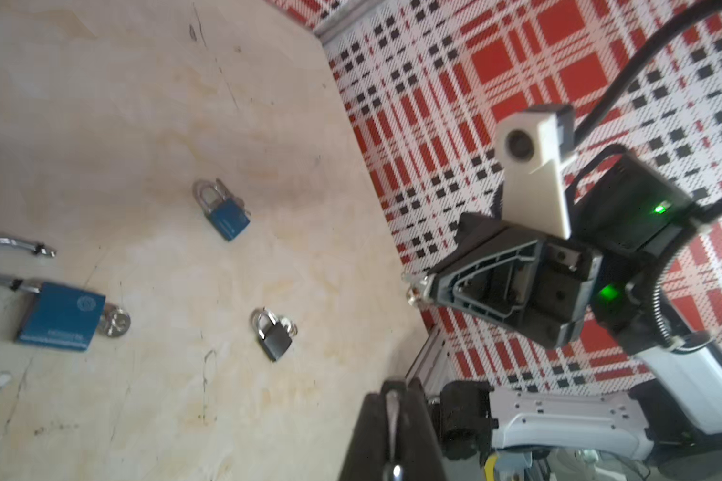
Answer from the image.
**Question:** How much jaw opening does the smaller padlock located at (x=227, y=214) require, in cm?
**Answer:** approximately 3.8 centimetres

